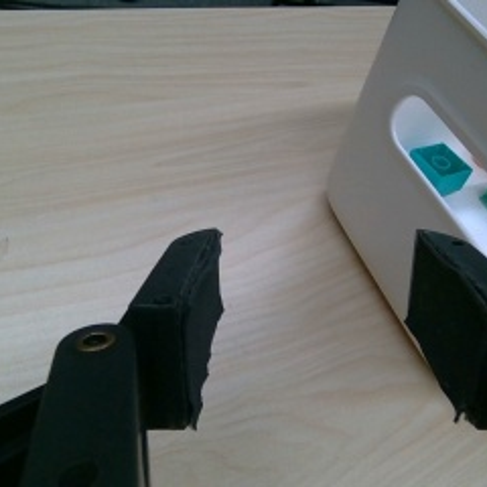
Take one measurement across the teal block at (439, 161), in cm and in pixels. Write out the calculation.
Physical size ~ 3.6 cm
Edge pixels: (428, 147), (460, 187)
Apparent size = sqrt((460 - 428)**2 + (187 - 147)**2) = 51 px
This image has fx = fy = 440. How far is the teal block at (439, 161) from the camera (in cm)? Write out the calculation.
Distance = focal length * physical size / apparent size = 440 * 3.6 / 51 = 31.1 cm
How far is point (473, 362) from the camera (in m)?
0.08
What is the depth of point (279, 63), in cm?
36.7
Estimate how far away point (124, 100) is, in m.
0.30
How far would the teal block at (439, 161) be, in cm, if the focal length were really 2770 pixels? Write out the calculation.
Distance = focal length * physical size / apparent size = 2770 * 3.6 / 51 = 195.5 cm
